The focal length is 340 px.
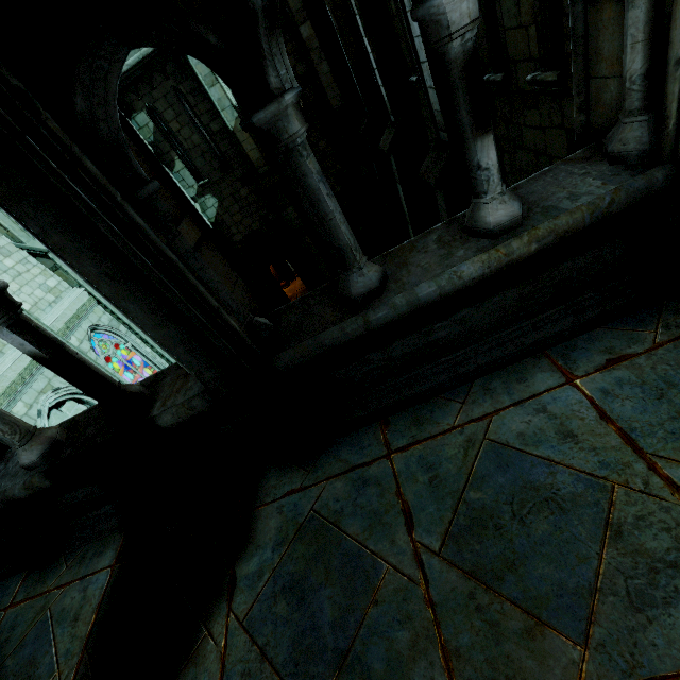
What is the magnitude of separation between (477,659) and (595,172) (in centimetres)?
283

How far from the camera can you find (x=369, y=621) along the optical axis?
6.26 ft

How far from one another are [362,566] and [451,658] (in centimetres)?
63

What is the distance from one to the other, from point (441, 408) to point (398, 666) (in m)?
1.53

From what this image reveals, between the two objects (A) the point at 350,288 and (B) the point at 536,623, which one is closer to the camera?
(B) the point at 536,623

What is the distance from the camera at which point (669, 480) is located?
173cm

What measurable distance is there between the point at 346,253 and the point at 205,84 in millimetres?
11214

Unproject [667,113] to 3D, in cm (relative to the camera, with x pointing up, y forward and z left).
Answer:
(119, 179, -172)

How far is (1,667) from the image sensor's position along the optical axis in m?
2.87

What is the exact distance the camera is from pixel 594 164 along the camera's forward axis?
2.25m

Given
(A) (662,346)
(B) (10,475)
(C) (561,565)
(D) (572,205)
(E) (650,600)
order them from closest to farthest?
(E) (650,600), (C) (561,565), (D) (572,205), (A) (662,346), (B) (10,475)

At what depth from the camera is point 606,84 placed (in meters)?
2.15

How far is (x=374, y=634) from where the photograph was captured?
73.0 inches

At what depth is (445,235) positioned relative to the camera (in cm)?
250

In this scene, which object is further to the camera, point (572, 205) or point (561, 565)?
point (572, 205)

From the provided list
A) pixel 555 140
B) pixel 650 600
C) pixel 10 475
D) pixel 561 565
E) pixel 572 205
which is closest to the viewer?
pixel 650 600

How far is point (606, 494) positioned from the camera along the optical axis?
5.95 ft

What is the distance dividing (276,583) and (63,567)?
263 cm

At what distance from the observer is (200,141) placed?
443 inches

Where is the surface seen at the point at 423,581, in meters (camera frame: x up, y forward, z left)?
(-1.36, 1.92, -0.47)

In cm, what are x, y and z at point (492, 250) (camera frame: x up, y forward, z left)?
(56, 212, -95)

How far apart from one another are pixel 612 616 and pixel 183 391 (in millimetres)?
2844

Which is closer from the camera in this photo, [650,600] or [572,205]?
[650,600]
